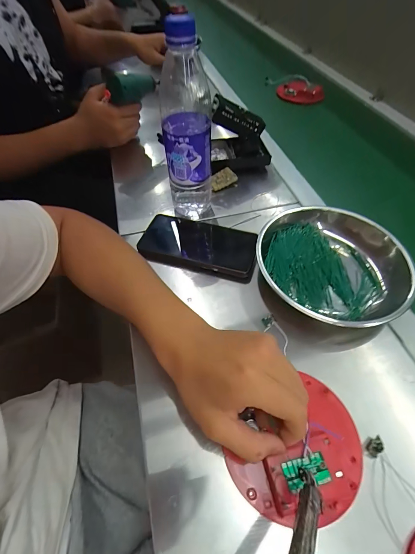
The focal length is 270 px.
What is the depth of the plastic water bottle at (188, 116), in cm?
35.6
